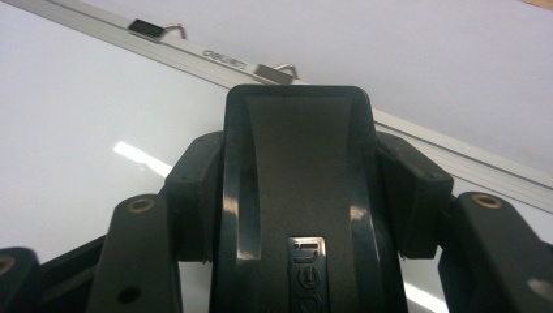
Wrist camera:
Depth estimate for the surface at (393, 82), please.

Around 15.1 centimetres

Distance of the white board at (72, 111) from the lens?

Around 12.5 centimetres

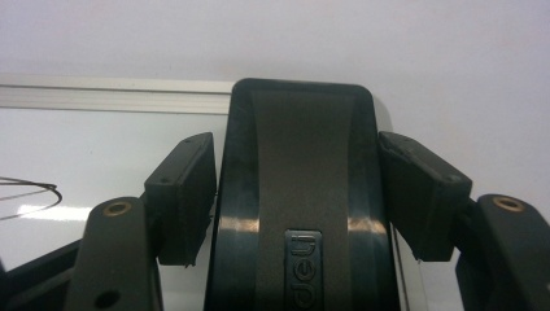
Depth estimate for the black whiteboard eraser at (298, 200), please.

Around 7.8 centimetres

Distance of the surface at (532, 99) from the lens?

Around 15.3 centimetres

